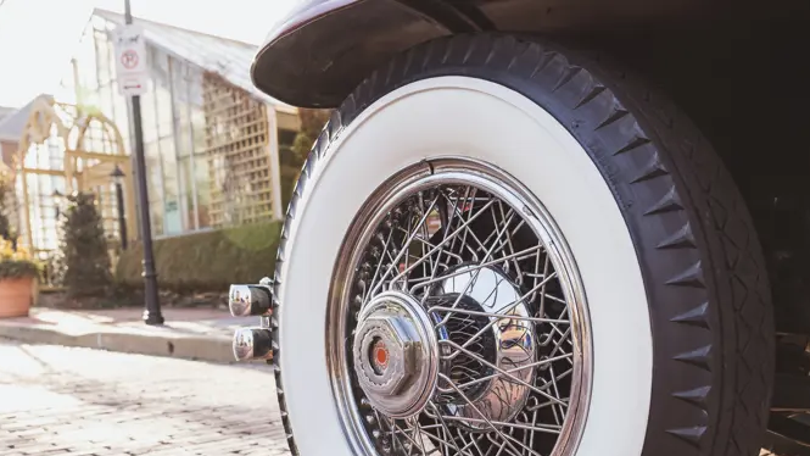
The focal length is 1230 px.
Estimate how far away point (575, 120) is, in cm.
140.9
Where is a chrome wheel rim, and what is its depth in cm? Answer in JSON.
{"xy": [458, 349], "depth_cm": 147.8}
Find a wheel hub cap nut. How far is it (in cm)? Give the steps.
Location: (395, 355)
Endpoints: (389, 295), (401, 416)
Apparent span = √((401 - 389)² + (416 - 295)²) = 122 px
Physical span ≈ 14.6 cm
Depth = focal length · physical span / apparent span = 1230 · 14.6 / 122 = 147.2 cm
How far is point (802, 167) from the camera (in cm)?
154.5
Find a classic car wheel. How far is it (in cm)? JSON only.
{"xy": [517, 338], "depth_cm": 147.7}
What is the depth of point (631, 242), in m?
1.39
